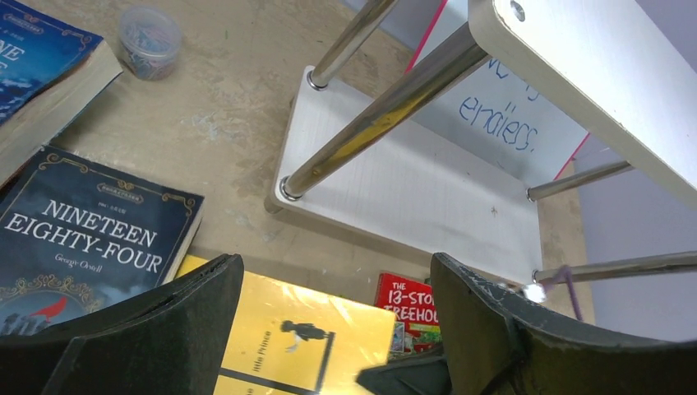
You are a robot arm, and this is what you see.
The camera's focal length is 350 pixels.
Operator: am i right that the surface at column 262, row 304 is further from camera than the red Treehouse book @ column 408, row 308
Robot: No.
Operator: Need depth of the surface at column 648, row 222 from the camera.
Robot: 79.6 cm.
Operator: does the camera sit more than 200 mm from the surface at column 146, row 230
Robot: Yes.
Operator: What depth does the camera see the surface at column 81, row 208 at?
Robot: 31.3 cm.
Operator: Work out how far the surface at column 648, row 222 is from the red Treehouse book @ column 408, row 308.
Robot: 68.1 cm.
